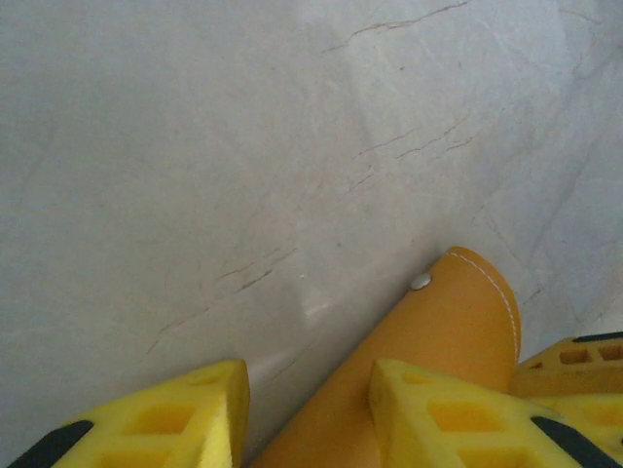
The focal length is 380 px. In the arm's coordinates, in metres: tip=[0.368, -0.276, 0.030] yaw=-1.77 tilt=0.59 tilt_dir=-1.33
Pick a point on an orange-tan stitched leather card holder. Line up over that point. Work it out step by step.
Orange-tan stitched leather card holder: at (449, 322)
Going straight down, the gripper lands at: (291, 363)
Error right in the image ≈ 0.037 m
Error up in the image ≈ 0.009 m
Image right, in the arm's axes = (cos(yaw), sin(yaw)) = (cos(-1.77), sin(-1.77)) = (-0.198, -0.980)
Image up, in the arm's axes = (-sin(yaw), cos(yaw)) = (0.980, -0.198)
Move = error right × image right + error up × image up = 0.037 × (-0.198, -0.980) + 0.009 × (0.980, -0.198) = (0.001, -0.038) m
New position = tip + move = (0.368, -0.276) + (0.001, -0.038) = (0.369, -0.314) m
Distance to move = √(0.001² + (-0.038)²) = 0.038 m
Lined up already (within 0.02 m)? 0.038 ≥ 0.02, so no
